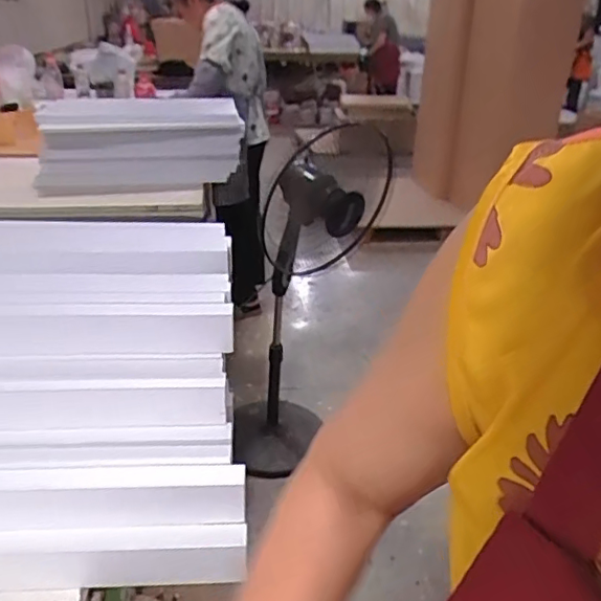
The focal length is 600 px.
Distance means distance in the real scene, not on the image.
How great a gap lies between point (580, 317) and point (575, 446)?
4.6cm

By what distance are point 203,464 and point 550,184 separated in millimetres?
413

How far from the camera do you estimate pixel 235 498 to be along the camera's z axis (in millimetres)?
528

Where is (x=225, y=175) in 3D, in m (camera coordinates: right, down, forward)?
(-0.224, -0.375, 1.802)

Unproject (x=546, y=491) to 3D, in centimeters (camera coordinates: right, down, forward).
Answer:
(9.0, 7.0, 22.1)

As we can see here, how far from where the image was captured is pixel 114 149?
5.830ft

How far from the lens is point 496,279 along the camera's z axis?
23.6 centimetres

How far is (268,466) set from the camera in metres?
1.77

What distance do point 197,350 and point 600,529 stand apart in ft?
1.52

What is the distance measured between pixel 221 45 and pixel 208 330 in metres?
1.59

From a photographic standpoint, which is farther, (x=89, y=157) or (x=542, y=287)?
(x=89, y=157)

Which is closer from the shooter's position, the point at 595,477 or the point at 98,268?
the point at 595,477

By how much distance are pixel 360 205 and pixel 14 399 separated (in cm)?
104.2

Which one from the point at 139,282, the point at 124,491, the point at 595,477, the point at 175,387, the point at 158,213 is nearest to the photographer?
the point at 595,477

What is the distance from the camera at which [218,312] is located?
2.021 ft

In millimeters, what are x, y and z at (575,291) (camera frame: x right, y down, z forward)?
(97, -3, 213)

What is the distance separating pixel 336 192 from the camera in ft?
4.63

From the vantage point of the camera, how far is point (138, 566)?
51.8 centimetres

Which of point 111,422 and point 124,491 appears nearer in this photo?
point 124,491

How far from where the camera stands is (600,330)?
0.703ft

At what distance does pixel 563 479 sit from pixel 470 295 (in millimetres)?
77

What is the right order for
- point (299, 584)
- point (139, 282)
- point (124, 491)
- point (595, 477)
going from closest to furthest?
point (595, 477) < point (299, 584) < point (124, 491) < point (139, 282)

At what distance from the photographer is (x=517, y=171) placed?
24.4 cm
